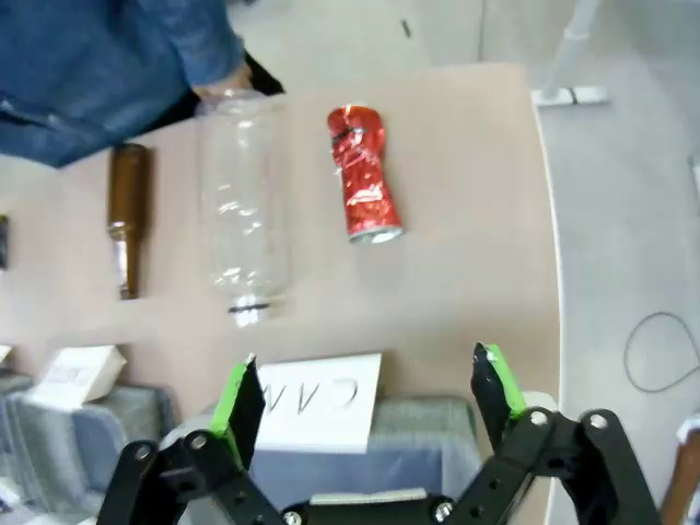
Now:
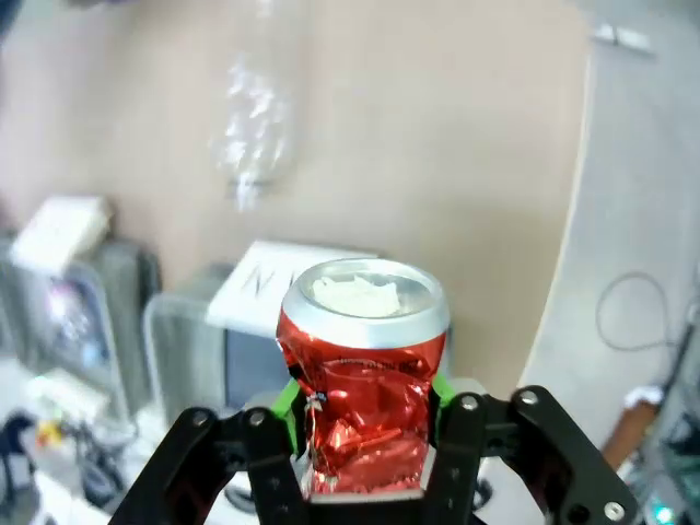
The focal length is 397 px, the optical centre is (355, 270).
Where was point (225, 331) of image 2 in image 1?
hidden
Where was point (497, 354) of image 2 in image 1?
hidden
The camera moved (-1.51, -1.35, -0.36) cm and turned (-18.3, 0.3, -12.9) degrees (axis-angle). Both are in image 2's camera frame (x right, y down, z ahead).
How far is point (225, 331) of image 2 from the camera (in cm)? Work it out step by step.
In image 1: hidden, so can't triangulate
Depth ≈ 44.4 cm
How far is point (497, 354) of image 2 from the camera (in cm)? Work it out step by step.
In image 1: hidden, so can't triangulate
Depth ≈ 37.2 cm
